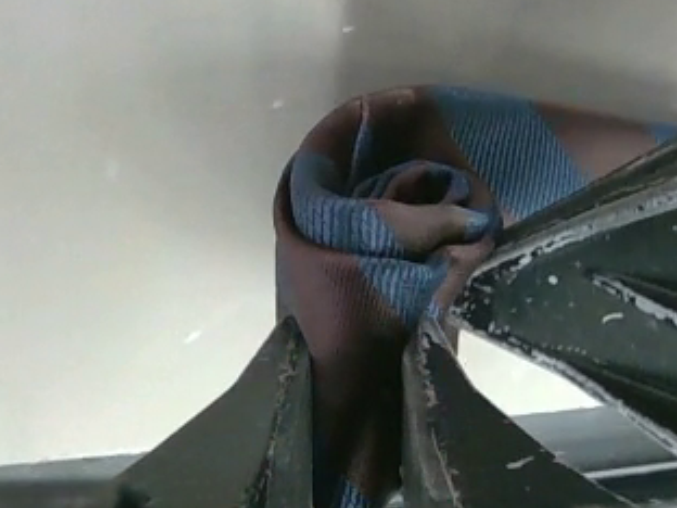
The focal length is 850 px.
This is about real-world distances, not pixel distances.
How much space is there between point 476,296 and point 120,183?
0.273ft

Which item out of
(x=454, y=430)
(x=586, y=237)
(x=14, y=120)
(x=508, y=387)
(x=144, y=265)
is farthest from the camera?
(x=508, y=387)

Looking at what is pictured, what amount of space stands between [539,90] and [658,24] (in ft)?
0.12

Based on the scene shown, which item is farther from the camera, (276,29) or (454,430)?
(276,29)

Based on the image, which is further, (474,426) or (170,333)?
(170,333)

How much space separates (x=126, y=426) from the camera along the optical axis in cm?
21.7

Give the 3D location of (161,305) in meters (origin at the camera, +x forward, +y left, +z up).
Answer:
(0.206, 0.043, -0.012)

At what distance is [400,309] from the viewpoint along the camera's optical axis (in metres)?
0.12

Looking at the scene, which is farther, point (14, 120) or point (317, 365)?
point (14, 120)

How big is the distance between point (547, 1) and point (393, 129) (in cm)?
6.8

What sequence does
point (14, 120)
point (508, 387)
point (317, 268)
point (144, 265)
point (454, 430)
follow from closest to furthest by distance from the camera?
point (454, 430) → point (317, 268) → point (14, 120) → point (144, 265) → point (508, 387)

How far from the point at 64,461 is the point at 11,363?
0.102 feet

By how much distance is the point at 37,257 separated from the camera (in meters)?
0.19

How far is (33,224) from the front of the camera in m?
0.19

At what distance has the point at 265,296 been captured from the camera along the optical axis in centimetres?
21.2

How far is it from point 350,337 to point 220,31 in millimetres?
90

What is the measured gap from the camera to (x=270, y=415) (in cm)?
9.9

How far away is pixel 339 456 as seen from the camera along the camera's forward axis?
12.7cm

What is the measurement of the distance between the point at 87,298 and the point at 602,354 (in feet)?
0.38

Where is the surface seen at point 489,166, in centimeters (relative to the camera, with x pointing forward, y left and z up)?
(16.0, -2.9, 1.7)

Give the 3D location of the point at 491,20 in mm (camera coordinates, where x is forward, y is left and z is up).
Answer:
(198, -36, 55)

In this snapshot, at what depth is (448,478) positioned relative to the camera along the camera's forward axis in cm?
8.0

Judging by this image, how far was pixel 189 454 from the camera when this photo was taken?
0.09m
